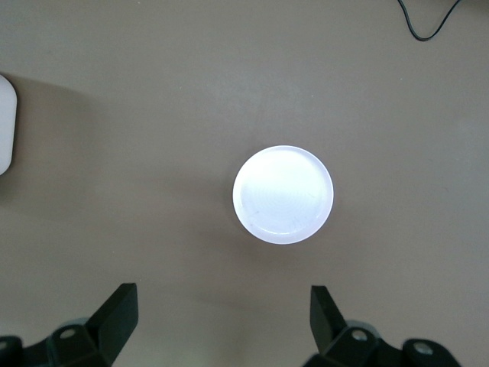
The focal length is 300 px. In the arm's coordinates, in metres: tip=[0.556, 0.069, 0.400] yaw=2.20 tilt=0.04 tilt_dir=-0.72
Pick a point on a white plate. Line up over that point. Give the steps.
White plate: at (283, 190)
Where the gripper would land: (247, 190)
Error right in the picture ≈ 0.066 m
Error up in the picture ≈ -0.002 m
Picture right, in the arm's axes = (cos(yaw), sin(yaw)) = (cos(2.20), sin(2.20)) = (-0.589, 0.808)
Picture up, in the arm's axes = (-sin(yaw), cos(yaw)) = (-0.808, -0.589)
Move = error right × picture right + error up × picture up = 0.066 × (-0.589, 0.808) + (-0.002) × (-0.808, -0.589) = (-0.037, 0.055) m
Goal = tip + move = (0.556, 0.069) + (-0.037, 0.055) = (0.519, 0.124) m
Distance to move = √((-0.037)² + 0.055²) = 0.066 m
Lined up already (within 0.02 m)? 0.066 ≥ 0.02, so no
